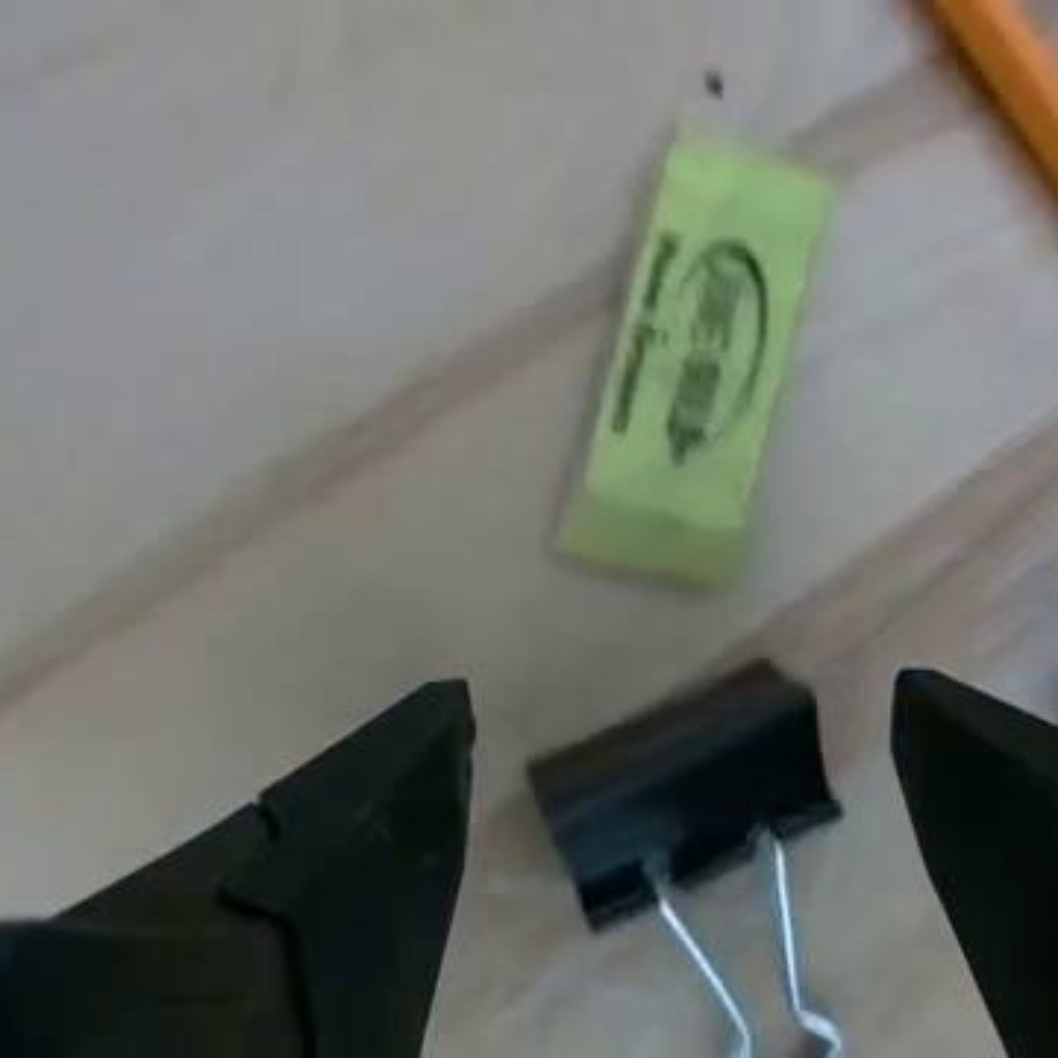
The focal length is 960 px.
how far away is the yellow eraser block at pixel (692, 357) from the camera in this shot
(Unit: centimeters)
11 centimeters
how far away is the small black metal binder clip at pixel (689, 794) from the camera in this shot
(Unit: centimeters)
11 centimeters
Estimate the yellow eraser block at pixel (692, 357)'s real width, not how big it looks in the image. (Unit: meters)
0.02 meters
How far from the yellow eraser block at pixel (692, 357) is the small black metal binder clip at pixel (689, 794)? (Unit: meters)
0.05 meters
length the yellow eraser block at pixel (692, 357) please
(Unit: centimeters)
5 centimeters
